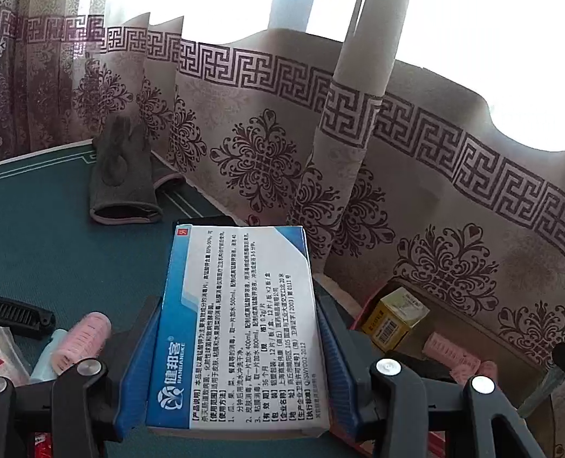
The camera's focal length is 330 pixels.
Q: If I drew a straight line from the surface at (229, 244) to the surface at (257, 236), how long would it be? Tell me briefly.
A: 1.2 cm or so.
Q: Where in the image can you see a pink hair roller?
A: (81, 340)
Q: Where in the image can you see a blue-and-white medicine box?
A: (240, 323)
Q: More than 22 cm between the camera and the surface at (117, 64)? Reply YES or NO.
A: YES
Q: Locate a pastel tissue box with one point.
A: This photo doesn't show any pastel tissue box.
